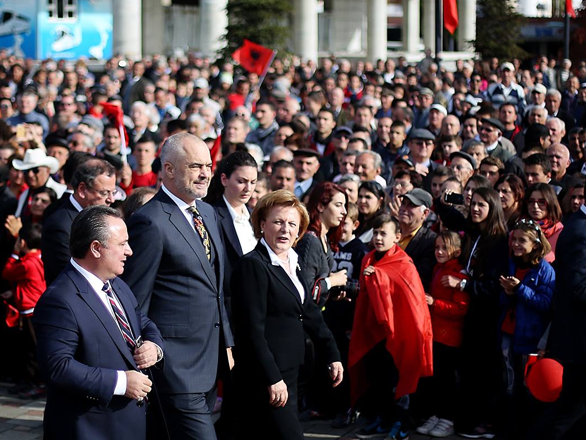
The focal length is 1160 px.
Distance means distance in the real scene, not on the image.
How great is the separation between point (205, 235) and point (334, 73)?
17892mm

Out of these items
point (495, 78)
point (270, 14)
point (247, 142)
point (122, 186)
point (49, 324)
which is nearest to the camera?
point (49, 324)

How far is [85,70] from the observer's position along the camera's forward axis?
28.7 m

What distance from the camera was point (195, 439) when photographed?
18.6ft

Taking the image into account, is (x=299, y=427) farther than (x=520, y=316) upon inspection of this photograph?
No

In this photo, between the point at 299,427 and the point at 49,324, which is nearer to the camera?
the point at 49,324

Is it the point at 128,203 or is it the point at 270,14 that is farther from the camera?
the point at 270,14

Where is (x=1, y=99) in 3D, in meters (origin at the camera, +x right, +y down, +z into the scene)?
(-4.14, -1.71, 16.29)

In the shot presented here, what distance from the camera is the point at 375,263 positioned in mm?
8229

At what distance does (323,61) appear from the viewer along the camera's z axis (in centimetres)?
3375

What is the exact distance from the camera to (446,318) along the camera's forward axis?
8.45 metres

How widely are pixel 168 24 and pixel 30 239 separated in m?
37.4

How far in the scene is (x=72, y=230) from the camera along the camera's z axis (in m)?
5.16

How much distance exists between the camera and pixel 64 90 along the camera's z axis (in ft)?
64.7

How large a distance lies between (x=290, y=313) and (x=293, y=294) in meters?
0.10

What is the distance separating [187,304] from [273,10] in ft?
93.5

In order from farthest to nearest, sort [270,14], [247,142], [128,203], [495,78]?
[270,14]
[495,78]
[247,142]
[128,203]

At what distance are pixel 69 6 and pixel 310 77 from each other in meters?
15.1

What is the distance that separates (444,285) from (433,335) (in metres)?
0.41

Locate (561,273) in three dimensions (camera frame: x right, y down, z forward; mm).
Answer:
(1573, 313, 6876)

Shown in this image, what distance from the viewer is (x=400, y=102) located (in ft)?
50.8

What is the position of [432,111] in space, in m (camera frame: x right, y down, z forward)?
(1.62, -1.26, 13.62)

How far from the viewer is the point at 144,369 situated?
5291mm
